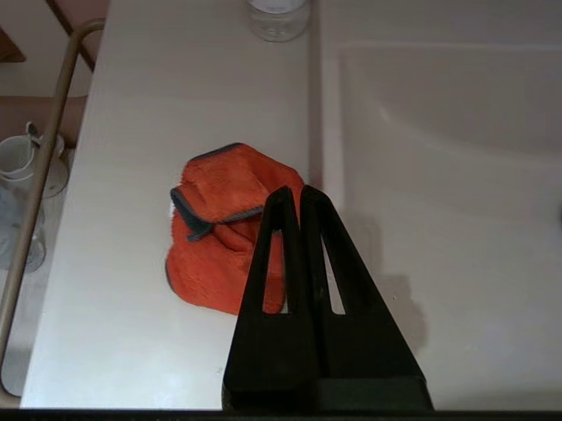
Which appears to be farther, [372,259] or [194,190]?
[372,259]

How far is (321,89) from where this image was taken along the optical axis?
0.318 meters

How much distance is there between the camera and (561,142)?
0.415 metres

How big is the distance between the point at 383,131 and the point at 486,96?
10.0 centimetres

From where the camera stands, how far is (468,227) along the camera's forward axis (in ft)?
1.290

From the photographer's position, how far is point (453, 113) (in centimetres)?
39.1

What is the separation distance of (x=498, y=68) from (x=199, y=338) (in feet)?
1.142

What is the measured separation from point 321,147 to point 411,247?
0.486ft

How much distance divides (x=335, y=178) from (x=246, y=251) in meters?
0.085

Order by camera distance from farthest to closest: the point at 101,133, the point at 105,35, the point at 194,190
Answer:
the point at 105,35 → the point at 101,133 → the point at 194,190

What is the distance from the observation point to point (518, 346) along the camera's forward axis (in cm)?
35.5

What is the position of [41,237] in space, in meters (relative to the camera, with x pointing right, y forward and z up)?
(-0.465, 0.711, -0.053)

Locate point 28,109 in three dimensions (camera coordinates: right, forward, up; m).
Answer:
(-0.454, 0.658, 0.182)

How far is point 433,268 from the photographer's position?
0.372 meters

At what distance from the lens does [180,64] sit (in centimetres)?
38.7

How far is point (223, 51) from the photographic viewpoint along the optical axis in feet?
1.302

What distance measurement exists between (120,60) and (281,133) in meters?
0.185

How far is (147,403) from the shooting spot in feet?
0.893

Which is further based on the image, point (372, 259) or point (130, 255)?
point (372, 259)

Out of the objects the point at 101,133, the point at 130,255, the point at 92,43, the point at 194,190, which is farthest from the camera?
the point at 92,43

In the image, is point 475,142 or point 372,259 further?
point 475,142

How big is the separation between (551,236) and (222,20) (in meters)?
0.414

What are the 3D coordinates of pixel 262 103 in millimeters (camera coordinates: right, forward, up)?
(-19, 375, 105)
